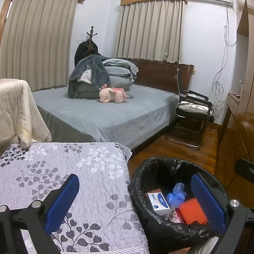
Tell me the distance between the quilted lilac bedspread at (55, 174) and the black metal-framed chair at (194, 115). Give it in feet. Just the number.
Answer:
5.0
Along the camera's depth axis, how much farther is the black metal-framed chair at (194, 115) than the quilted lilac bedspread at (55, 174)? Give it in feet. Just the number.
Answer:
3.5
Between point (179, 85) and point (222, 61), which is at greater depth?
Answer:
point (222, 61)
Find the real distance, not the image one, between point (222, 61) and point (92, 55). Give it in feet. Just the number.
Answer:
7.0
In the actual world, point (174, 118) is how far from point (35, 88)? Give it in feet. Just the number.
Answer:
8.3
